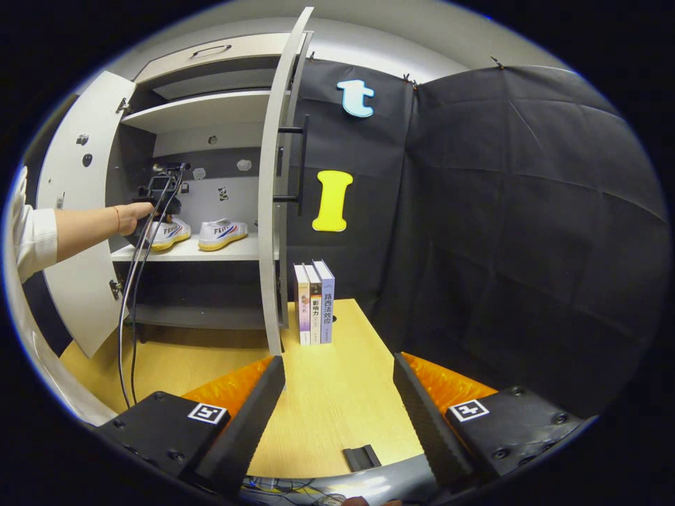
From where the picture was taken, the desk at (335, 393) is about 43.5 cm away.
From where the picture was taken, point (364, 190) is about 99.3 cm away.
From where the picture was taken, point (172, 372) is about 38.9 cm away.
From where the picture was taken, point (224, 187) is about 66.0 cm away.
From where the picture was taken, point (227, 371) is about 45.5 cm away.
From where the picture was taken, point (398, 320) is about 108.3 cm away.
